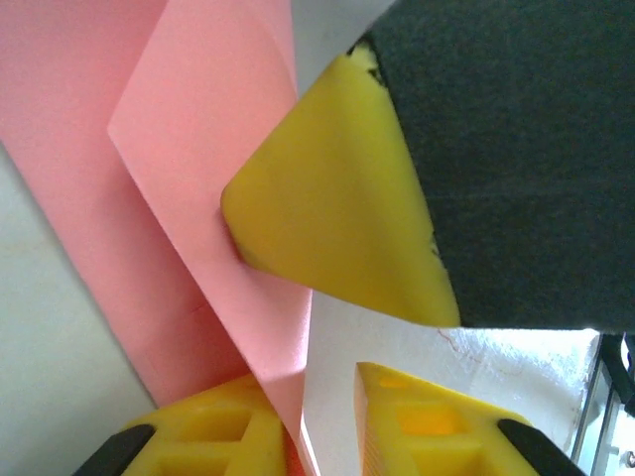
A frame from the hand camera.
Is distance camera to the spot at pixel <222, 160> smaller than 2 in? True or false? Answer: false
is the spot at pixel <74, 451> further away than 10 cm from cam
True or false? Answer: false
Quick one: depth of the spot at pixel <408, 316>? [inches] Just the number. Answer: 2.0
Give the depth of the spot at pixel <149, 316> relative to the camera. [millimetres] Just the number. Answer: 79
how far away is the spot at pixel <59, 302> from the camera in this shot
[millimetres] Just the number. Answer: 70
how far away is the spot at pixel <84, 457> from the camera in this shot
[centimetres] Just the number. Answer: 7.1
